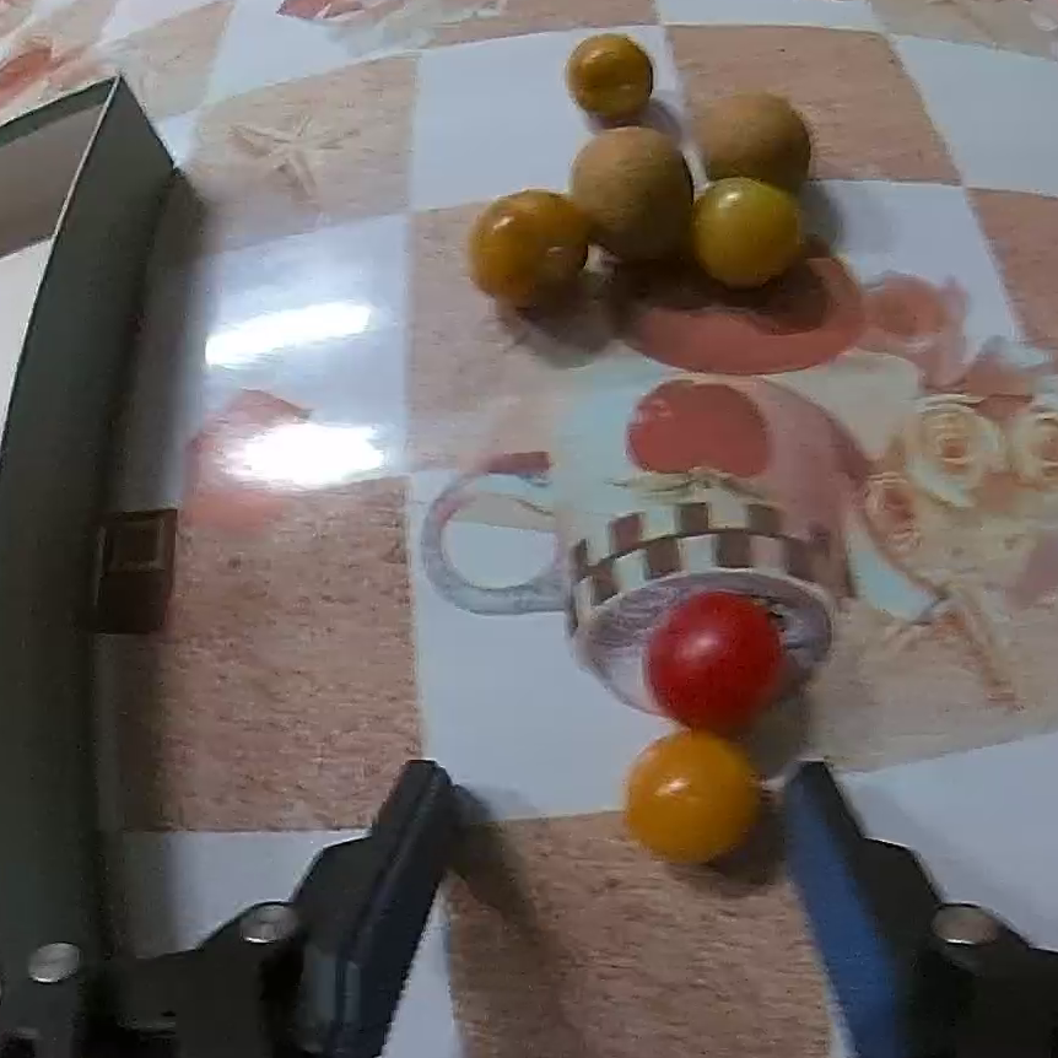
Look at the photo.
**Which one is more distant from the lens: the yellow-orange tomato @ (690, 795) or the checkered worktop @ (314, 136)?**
checkered worktop

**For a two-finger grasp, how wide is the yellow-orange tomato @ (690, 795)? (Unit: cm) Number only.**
2

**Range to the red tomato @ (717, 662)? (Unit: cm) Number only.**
11

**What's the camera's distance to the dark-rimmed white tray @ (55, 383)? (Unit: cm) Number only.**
12

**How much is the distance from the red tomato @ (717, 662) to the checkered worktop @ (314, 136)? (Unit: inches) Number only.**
6

